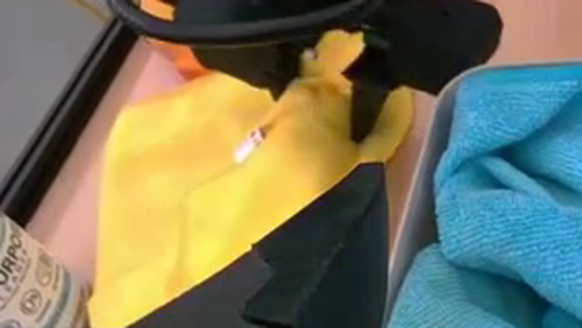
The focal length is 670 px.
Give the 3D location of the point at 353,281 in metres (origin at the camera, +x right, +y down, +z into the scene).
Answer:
(0.008, 0.013, 0.079)

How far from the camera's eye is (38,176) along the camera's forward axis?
1.635 feet

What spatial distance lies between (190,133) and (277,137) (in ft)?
0.254

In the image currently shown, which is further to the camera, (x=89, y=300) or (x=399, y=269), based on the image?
(x=89, y=300)

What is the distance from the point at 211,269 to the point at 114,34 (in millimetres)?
291

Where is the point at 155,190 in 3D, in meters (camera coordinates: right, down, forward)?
(-0.074, 0.014, 0.412)

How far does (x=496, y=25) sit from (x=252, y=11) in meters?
0.120

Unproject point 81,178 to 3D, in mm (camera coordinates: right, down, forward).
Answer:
(-136, 8, 488)

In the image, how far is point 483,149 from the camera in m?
0.253

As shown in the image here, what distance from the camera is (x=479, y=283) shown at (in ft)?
0.740

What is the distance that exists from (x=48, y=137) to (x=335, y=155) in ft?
0.798

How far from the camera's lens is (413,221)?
0.247m

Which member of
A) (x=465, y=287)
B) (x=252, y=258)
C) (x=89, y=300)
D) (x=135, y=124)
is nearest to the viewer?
(x=252, y=258)

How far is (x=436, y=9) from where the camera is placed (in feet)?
1.044

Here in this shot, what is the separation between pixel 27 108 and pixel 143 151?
2.036m

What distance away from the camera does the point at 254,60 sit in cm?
29.6

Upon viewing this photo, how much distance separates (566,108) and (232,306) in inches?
8.24

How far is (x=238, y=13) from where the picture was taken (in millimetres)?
282

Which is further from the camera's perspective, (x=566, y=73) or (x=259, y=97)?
(x=259, y=97)

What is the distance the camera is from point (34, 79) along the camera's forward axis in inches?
96.16

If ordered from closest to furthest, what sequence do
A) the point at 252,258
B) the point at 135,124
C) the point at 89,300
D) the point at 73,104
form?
the point at 252,258 < the point at 89,300 < the point at 135,124 < the point at 73,104

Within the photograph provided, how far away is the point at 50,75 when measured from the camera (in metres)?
2.410

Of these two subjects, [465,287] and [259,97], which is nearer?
[465,287]
